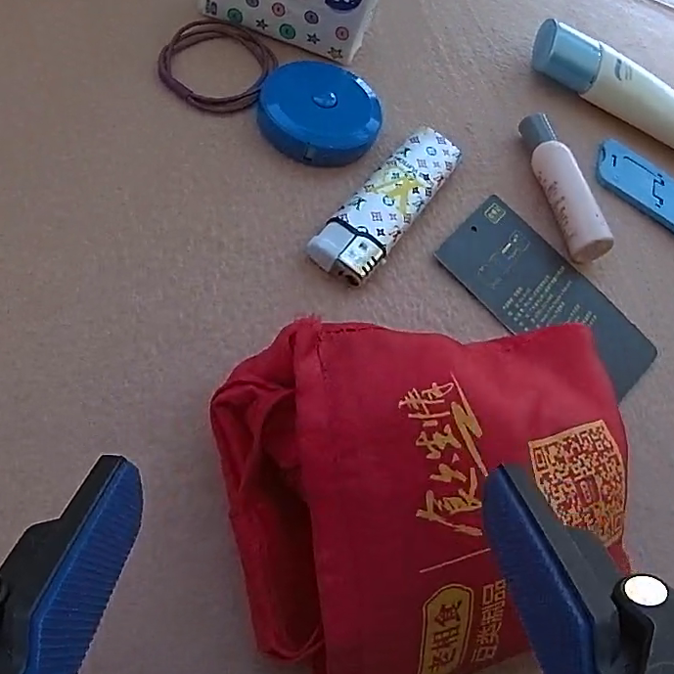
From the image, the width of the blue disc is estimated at 4.8 cm.
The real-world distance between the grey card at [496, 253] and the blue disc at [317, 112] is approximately 8.8 cm.
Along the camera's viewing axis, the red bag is 13.7 cm out.
